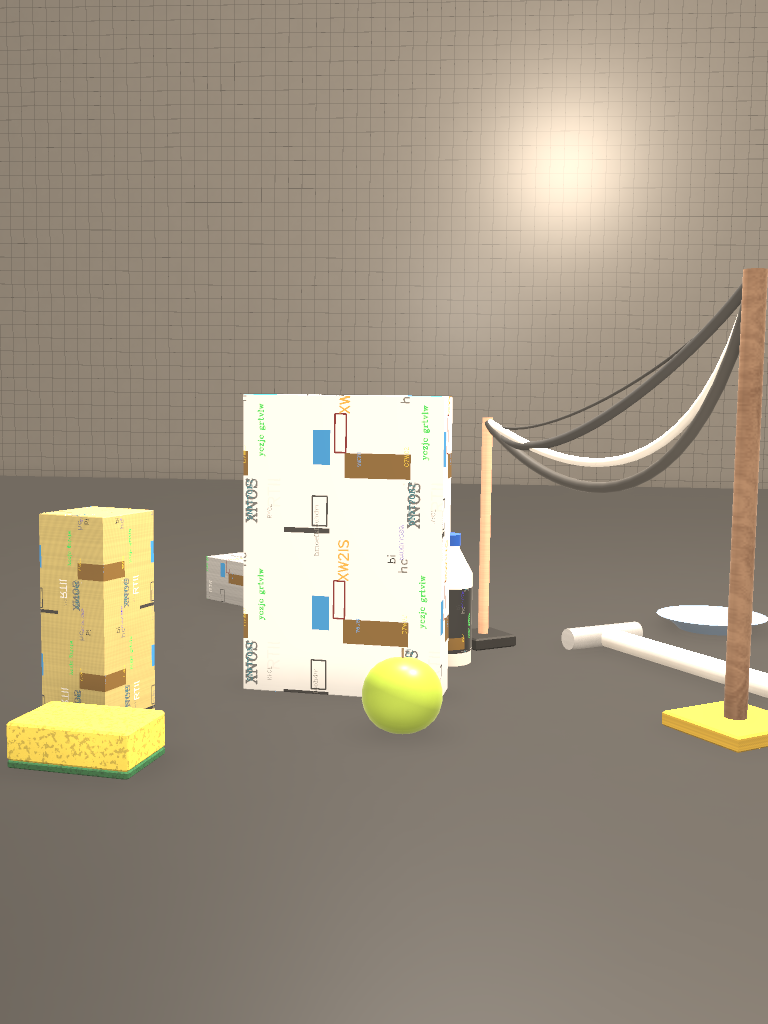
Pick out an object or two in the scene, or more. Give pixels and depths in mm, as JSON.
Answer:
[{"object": "plate", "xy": [703, 617], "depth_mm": 1575}]

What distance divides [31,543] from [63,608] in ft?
4.674

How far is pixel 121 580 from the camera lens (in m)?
0.989

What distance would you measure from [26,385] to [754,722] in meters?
3.770

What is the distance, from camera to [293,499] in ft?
3.761

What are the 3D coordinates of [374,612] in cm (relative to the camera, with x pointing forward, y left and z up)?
(114.0, 1.0, -10.4)

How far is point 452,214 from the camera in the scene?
4.116m

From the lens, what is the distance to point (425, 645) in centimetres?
113.2

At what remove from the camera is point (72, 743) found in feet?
2.957

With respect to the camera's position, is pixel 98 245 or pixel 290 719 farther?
pixel 98 245

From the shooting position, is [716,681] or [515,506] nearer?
[716,681]

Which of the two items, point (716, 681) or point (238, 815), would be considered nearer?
point (238, 815)

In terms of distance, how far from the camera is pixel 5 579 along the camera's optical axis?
186.9 cm

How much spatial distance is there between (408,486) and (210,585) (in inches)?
26.16

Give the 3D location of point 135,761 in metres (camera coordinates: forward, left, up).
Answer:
(0.905, 0.204, -0.205)

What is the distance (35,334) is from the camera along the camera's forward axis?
427.5cm

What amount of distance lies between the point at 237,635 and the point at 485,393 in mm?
2852

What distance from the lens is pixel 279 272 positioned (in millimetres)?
4184
